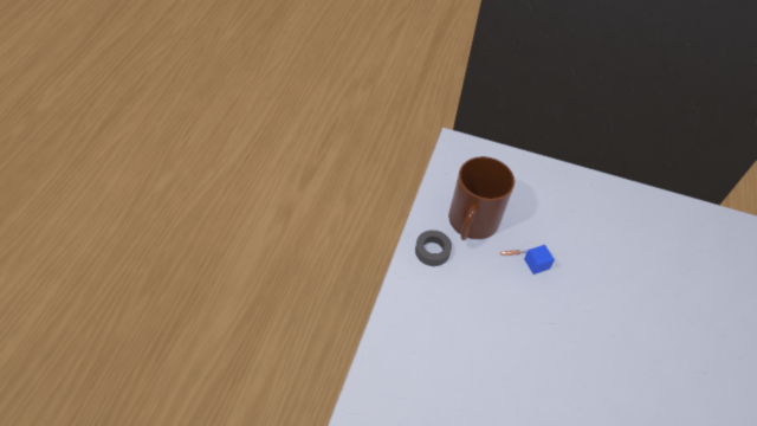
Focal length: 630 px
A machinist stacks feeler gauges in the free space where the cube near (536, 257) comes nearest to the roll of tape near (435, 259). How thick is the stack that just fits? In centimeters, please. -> 11.5
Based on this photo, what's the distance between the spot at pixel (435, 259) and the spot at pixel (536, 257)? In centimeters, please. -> 15.2
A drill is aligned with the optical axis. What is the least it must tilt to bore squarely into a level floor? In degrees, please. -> 36
